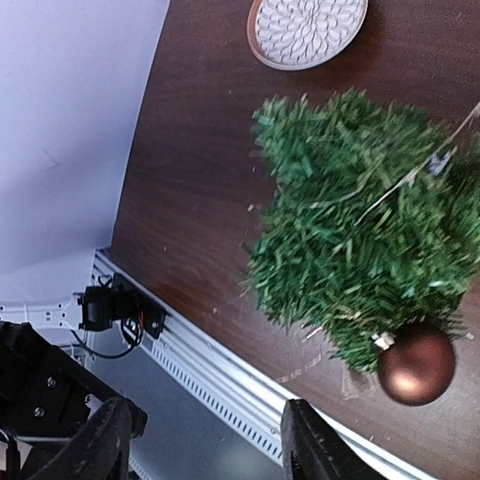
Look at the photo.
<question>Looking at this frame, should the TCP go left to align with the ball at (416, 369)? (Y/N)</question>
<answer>N</answer>
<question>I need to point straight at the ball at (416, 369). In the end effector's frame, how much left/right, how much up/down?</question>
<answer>11.0 cm right, 3.2 cm down</answer>
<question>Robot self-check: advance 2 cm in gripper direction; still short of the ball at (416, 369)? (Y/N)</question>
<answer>Y</answer>
